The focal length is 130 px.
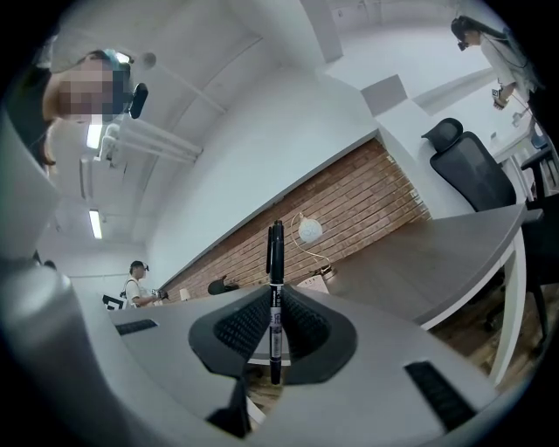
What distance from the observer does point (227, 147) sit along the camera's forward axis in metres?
1.435

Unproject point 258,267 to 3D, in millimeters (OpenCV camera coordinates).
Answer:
(-207, 459, 1250)

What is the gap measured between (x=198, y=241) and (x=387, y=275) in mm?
1854

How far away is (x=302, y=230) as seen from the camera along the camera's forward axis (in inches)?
28.05

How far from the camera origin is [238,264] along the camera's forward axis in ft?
4.529

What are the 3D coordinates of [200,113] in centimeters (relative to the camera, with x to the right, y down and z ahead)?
(-118.0, -161.3, 147.6)

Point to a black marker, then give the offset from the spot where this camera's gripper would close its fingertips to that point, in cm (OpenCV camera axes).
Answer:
(277, 301), offset (0.6, 1.4, -0.6)

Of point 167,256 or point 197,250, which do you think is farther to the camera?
point 167,256

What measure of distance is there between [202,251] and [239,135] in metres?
1.489

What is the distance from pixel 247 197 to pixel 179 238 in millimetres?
1563

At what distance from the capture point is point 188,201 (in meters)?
1.771

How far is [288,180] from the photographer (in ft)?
3.342

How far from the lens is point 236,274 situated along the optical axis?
4.534 feet

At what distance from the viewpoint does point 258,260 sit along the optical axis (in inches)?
49.26

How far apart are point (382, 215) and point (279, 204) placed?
841 mm

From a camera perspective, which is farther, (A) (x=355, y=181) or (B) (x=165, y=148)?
(B) (x=165, y=148)

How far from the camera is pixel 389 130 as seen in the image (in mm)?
622

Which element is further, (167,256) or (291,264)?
(167,256)
